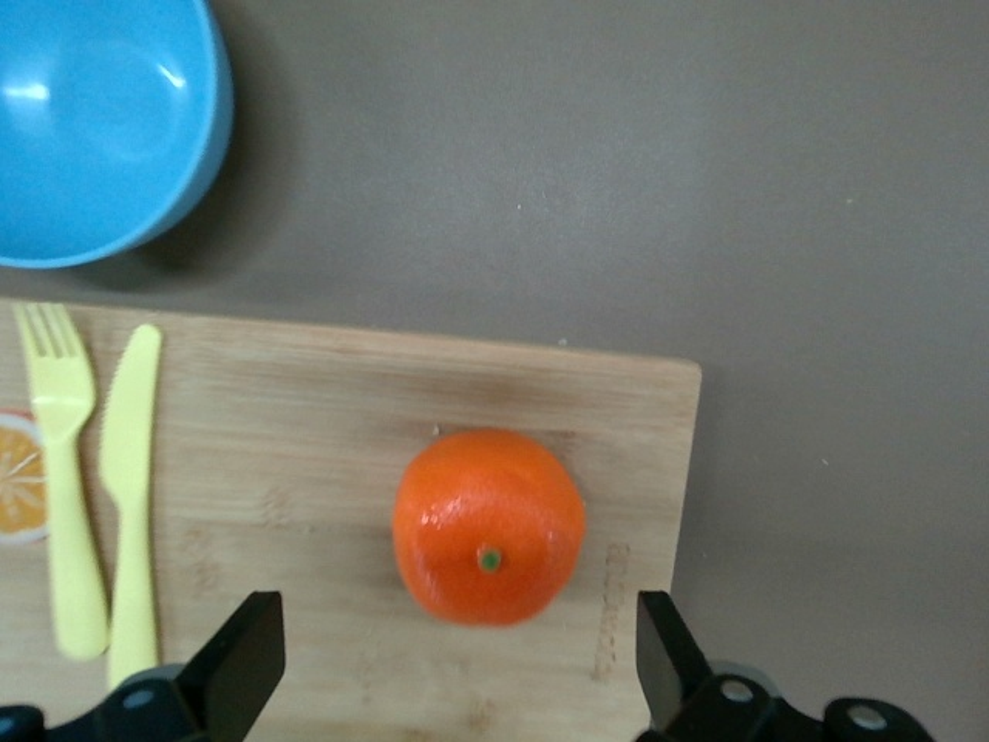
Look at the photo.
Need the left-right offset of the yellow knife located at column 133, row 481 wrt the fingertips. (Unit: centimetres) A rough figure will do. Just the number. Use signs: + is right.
-15

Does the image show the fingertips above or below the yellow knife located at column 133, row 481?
below

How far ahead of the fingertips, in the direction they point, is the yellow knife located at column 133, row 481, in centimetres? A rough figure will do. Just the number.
9

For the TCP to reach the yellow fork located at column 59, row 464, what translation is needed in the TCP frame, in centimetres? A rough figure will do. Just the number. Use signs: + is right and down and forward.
[-18, -2, +9]

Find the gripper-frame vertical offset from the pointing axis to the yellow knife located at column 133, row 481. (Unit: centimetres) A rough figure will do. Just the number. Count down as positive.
-1

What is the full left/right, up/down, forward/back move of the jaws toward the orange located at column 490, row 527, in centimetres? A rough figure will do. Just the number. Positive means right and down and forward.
[+1, -1, +5]

